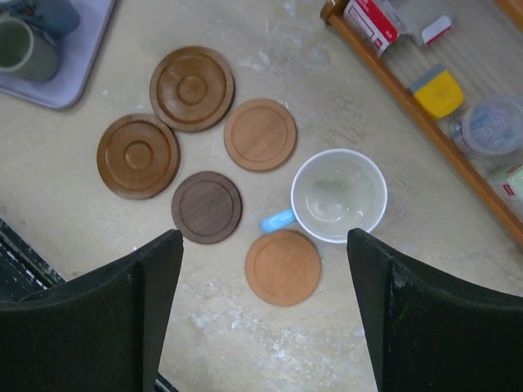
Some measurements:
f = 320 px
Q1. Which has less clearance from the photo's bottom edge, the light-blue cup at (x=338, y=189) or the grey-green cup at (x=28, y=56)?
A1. the light-blue cup

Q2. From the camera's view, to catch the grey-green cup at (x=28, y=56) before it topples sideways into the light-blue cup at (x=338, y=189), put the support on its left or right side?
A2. right

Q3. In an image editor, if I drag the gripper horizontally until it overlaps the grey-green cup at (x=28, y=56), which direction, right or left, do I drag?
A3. left

